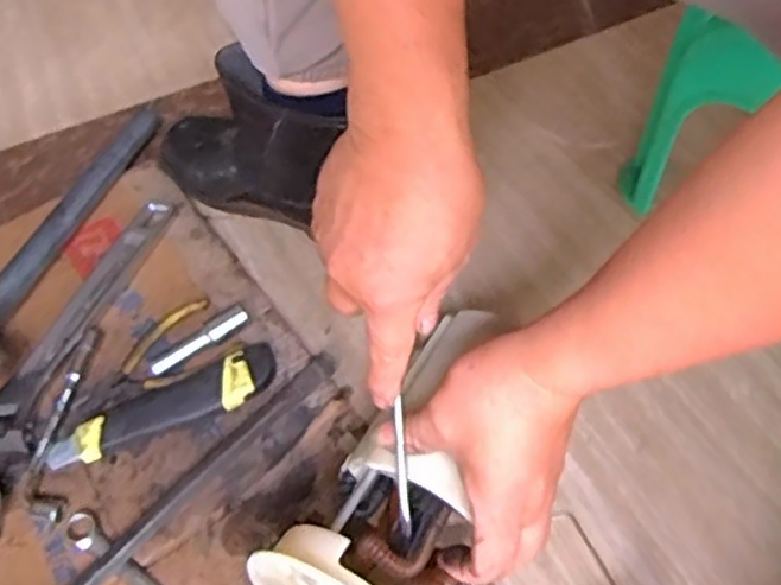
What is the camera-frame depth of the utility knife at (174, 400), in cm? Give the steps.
Edge pixels: (44, 464), (275, 362)
True size parallel to the image plane ≈ 18.1 cm
Apparent size = √((275 - 44)² + (464 - 362)²) = 253 px
Focal length ≈ 790 px
Distance = focal length · true size / apparent size = 790 · 18.1 / 253 = 56.5 cm
